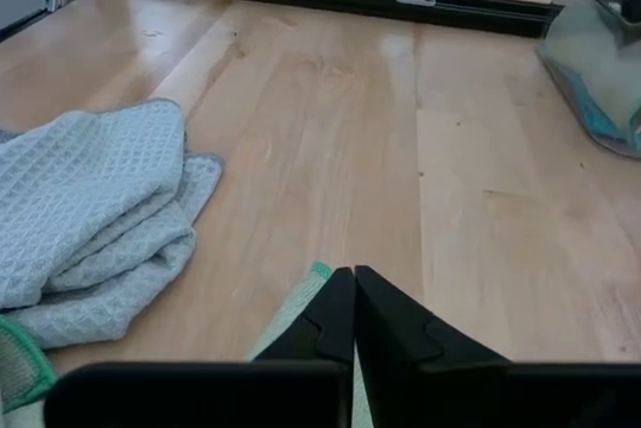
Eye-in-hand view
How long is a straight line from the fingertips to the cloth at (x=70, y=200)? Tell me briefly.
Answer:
approx 17 cm
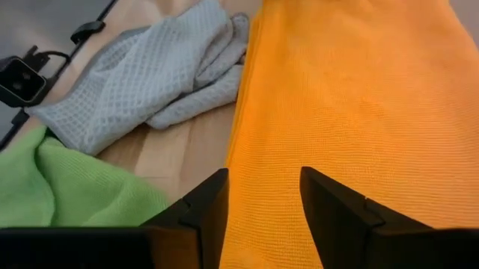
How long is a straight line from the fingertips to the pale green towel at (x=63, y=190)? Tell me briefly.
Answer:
approx 18 cm
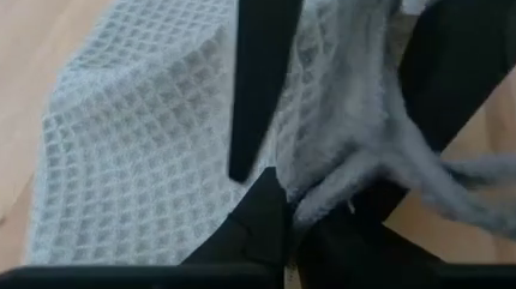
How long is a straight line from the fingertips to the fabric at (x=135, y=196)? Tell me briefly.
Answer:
approx 7 cm
